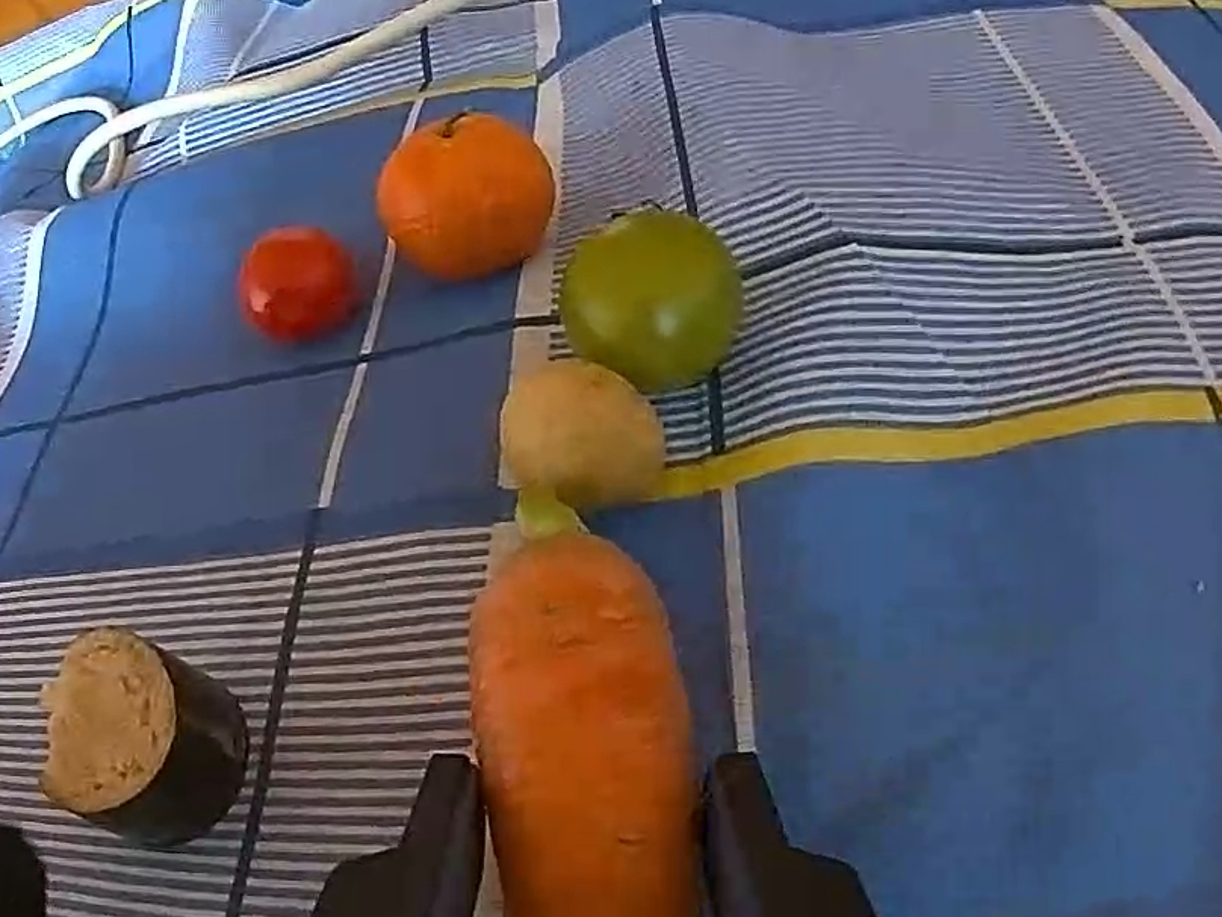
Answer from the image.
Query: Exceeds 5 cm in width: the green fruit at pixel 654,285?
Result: No
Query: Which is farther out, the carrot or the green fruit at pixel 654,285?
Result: The green fruit
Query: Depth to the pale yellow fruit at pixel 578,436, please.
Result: 14.8 cm
